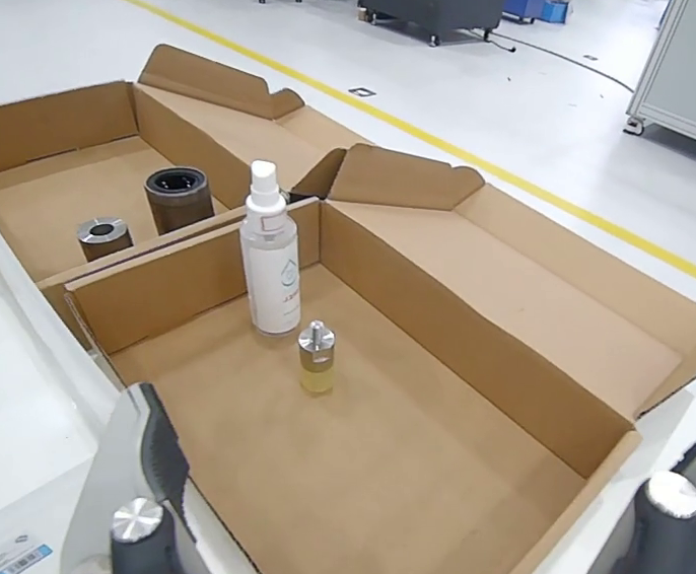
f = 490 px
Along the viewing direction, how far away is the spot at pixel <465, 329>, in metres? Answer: 0.370
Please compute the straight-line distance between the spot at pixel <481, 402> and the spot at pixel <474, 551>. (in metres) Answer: 0.120
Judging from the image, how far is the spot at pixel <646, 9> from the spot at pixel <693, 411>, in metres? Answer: 7.929
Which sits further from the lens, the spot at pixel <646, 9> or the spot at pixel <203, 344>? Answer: spot at pixel <646, 9>
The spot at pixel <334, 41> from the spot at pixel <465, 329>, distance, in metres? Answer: 3.467
